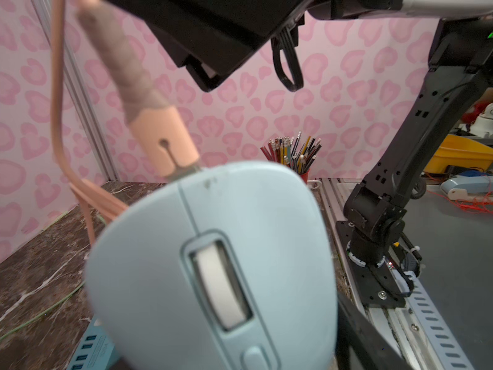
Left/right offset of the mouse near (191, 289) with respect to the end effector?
left 17 millimetres

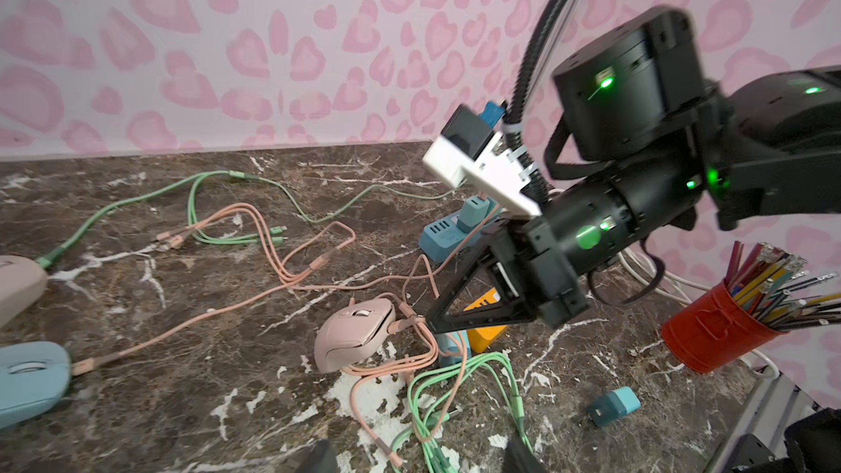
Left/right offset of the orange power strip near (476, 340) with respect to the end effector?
right 71 millimetres

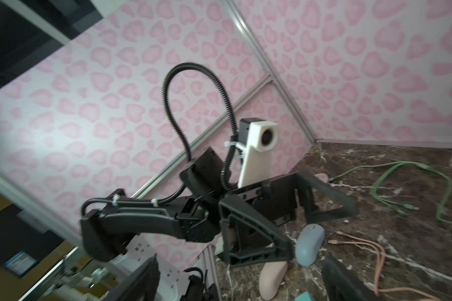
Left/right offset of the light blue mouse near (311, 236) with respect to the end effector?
right 190 millimetres

